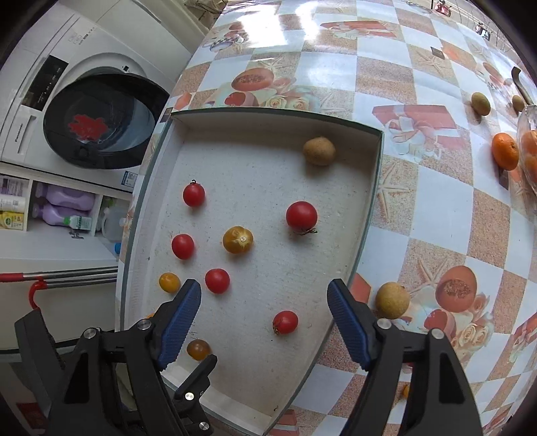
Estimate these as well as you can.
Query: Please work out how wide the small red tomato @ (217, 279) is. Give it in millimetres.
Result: About 21 millimetres across.
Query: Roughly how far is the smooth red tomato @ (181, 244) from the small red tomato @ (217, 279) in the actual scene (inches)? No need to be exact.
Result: About 2 inches, straight-line.
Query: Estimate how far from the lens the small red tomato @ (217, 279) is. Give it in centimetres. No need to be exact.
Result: I'd say 16 centimetres.
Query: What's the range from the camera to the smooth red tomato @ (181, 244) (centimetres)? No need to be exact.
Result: It's roughly 18 centimetres from the lens.
